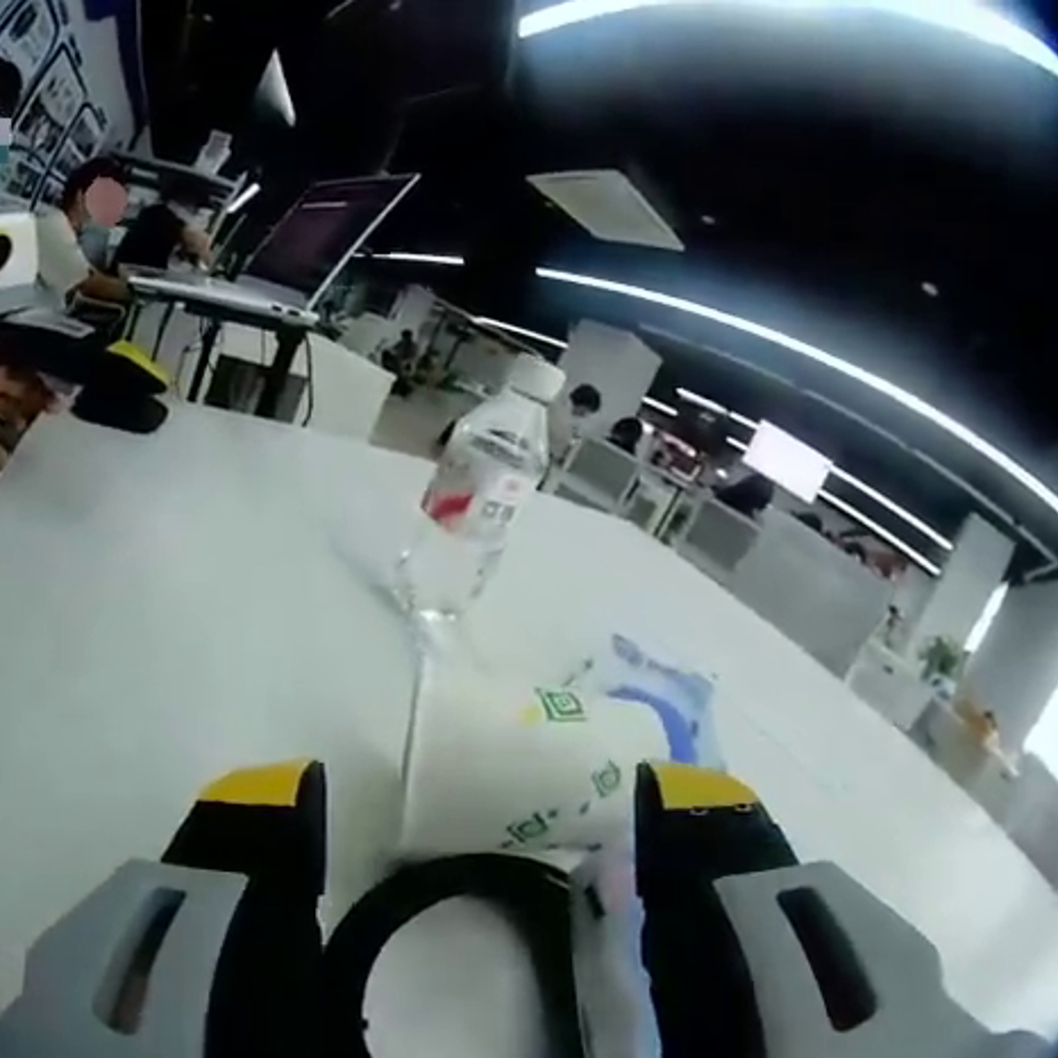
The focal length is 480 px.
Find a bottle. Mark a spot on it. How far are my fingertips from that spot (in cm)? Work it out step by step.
Where the fingertips would meet: at (508, 751), depth ≈ 12.8 cm
Bottle: at (496, 459), depth ≈ 27.0 cm
Forward = object depth - fingertip depth = 27.0 - 12.8 = 14.2 cm
Right of the fingertips ≈ 0.4 cm
Down from the fingertips ≈ -11.0 cm
Straight-line distance = √(forward² + right² + down²) = √(14.2² + 0.4² + (-11.0)²) = 18.0 cm
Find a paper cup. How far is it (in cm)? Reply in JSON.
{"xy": [514, 766], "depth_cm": 13.3}
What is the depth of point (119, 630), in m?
0.18
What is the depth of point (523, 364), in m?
0.27
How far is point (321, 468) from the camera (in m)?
0.49
